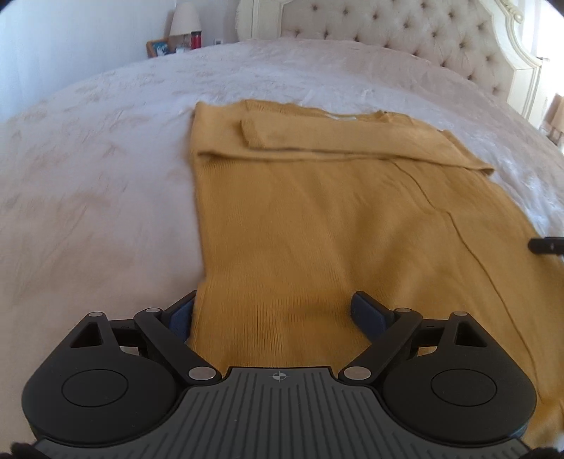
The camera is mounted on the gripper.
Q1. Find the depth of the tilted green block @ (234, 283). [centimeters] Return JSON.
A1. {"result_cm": null}

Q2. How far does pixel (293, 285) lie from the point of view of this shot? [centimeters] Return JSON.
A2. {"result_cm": 13.3}

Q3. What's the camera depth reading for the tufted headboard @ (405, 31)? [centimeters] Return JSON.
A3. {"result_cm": 84.1}

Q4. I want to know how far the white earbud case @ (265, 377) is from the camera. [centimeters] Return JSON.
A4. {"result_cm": null}

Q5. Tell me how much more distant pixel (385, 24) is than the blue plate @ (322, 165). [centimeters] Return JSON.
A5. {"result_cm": null}

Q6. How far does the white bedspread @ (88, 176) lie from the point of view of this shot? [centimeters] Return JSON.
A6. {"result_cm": 18.8}

